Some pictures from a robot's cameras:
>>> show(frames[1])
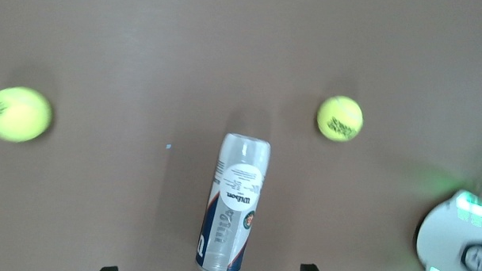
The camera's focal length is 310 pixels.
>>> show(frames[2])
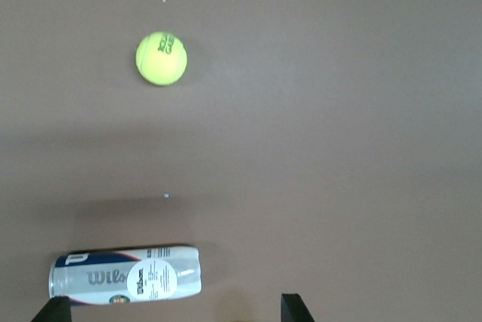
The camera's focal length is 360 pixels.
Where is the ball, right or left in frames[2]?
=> Left.
